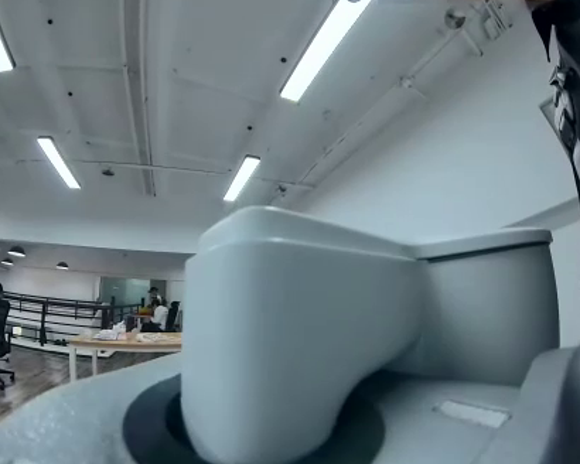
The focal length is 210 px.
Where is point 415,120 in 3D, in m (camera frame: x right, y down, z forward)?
(1.407, -1.193, 2.145)

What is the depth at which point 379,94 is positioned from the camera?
2251mm

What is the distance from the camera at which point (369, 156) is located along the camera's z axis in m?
2.763

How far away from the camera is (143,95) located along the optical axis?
171.9cm

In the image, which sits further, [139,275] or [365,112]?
[139,275]

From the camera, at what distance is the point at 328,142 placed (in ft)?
9.911

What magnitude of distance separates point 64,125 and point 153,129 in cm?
146.0

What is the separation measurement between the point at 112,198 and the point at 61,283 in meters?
2.602

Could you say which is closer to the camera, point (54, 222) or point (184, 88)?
point (184, 88)

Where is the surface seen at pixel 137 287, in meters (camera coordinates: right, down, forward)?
(-3.640, 1.379, 4.243)

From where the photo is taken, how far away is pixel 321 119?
2.604 meters

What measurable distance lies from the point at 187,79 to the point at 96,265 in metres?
4.756

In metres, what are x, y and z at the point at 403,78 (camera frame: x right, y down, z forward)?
(1.120, -1.406, 1.728)

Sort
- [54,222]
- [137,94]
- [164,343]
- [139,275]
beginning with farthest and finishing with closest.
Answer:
[139,275] > [54,222] > [137,94] > [164,343]

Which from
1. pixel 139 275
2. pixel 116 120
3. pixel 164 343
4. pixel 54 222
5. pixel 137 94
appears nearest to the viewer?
pixel 164 343

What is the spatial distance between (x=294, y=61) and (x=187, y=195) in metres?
3.248

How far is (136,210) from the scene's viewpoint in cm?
355.2

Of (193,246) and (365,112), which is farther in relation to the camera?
(193,246)

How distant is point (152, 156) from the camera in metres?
2.739

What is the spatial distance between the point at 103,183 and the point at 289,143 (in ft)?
11.874

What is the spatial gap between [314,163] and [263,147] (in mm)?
781

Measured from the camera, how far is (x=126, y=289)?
13.320ft

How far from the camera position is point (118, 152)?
2.650 m
